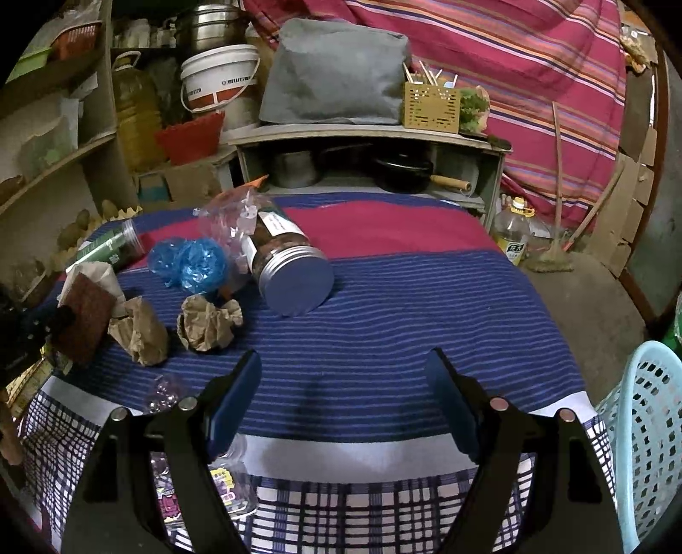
> What's the range from the camera to the metal-lid jar at (290, 272)?
181 mm
> From where this photo was taken, how far away is the table at (405, 319)?
192 mm
> For this image, is the camera closer to the point at (128, 235) or not, when compared with the point at (486, 406)? Return a boolean.
false
